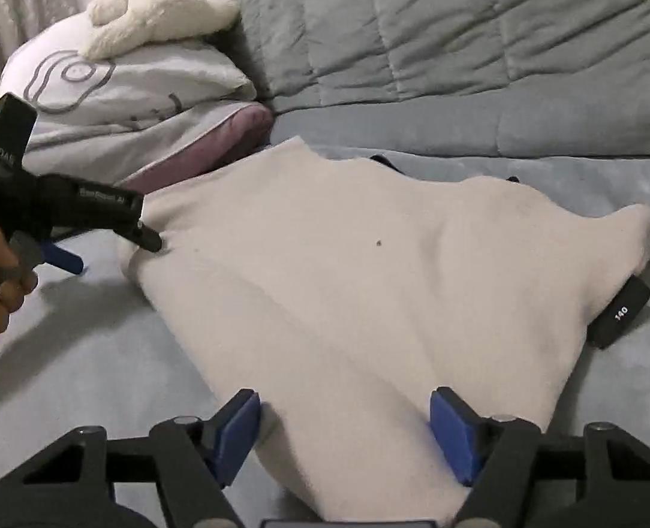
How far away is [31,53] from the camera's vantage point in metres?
0.550

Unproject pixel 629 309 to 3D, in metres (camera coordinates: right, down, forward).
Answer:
(0.135, 0.018, 0.164)

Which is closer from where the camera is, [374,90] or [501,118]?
[501,118]

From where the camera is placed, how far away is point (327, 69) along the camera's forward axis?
0.491m

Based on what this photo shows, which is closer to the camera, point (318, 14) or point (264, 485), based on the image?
point (264, 485)

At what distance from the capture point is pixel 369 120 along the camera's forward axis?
44.3 centimetres

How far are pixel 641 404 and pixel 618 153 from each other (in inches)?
8.09

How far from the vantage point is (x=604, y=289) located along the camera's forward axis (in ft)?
0.568

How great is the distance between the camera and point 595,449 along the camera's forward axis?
0.230 ft

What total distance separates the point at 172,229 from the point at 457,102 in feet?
0.862

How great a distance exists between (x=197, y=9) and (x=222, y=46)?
0.392 feet

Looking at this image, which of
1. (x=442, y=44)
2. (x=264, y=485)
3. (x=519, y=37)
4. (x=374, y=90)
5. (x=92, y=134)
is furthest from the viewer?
(x=92, y=134)

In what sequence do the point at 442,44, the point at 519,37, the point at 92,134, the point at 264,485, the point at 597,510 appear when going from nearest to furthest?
the point at 597,510 → the point at 264,485 → the point at 519,37 → the point at 442,44 → the point at 92,134

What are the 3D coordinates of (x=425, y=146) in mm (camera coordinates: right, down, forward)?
(87, -104, 377)

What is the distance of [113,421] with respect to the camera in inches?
6.75

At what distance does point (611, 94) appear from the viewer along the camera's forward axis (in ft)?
0.805

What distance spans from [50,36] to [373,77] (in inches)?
22.32

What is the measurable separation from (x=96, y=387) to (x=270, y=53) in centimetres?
53.0

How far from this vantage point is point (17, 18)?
5.593 feet

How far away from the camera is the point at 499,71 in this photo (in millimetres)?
313

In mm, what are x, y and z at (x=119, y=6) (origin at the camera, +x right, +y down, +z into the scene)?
(-340, -425, 588)

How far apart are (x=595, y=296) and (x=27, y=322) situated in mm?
386

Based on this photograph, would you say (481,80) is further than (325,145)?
No
